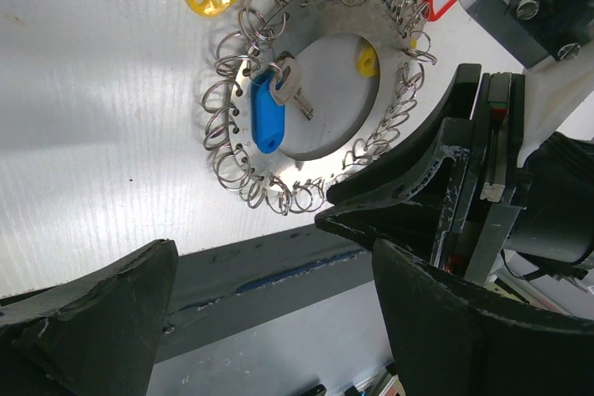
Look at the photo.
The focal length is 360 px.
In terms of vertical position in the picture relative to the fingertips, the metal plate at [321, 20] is further up.
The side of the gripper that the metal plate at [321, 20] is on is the right.
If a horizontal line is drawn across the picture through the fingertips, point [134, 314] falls below it.
